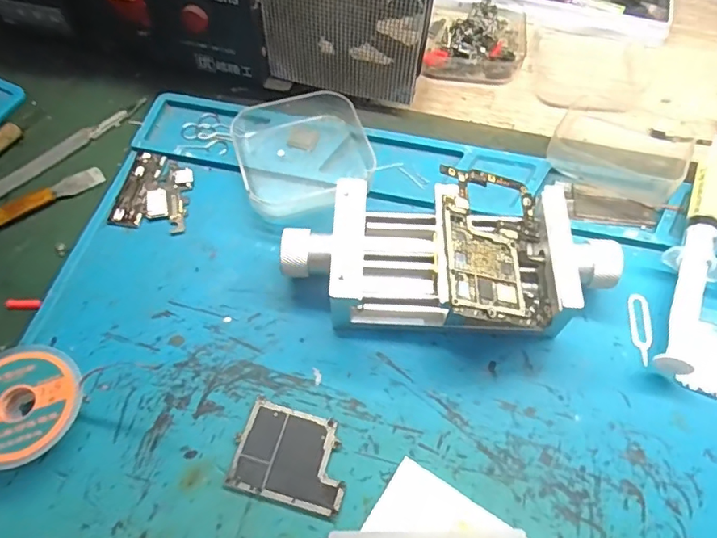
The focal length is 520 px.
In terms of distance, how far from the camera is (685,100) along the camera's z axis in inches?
11.68

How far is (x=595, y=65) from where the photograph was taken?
30.9 centimetres

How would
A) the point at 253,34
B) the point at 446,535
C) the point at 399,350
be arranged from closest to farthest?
the point at 446,535, the point at 399,350, the point at 253,34

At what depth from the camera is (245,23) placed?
0.253 m

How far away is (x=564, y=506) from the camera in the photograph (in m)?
0.193

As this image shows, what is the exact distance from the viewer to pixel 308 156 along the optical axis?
26.6 cm

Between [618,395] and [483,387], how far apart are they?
5.5 cm

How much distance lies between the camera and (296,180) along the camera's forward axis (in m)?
0.257

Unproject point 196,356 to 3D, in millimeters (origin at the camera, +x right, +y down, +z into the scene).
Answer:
(-68, 37, 220)

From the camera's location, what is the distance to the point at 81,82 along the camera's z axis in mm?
298

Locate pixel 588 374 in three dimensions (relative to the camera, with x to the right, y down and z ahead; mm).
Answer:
(95, 44, 217)

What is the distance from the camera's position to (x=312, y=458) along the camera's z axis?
0.198m

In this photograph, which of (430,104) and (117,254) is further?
(430,104)

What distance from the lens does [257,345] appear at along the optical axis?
22.2 centimetres

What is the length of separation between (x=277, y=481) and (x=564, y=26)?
11.88 inches

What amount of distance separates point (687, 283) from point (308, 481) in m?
0.178

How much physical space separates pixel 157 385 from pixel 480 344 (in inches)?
5.29

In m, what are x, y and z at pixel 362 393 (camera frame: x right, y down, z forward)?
(0.002, 0.051, 0.212)

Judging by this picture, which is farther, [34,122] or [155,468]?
[34,122]

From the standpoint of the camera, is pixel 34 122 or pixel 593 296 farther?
pixel 34 122

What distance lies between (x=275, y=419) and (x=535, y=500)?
10.2 cm

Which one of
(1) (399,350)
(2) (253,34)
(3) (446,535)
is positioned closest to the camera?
(3) (446,535)

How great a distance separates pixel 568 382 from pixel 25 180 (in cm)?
27.5
